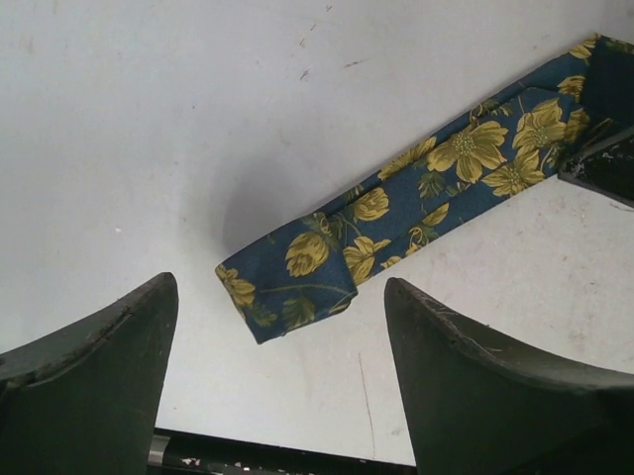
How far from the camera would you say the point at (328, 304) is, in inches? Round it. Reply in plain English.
8 inches or so.

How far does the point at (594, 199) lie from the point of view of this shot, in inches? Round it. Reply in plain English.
12 inches.

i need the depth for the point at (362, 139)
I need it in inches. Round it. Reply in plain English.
That's 11 inches.

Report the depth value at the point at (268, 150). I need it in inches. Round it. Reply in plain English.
The depth is 11 inches.

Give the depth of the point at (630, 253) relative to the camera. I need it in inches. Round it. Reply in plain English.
It's 12 inches away.

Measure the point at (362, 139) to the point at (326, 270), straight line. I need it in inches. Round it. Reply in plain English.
Estimated: 4 inches.

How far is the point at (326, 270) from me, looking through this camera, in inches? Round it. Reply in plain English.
Maybe 8 inches.

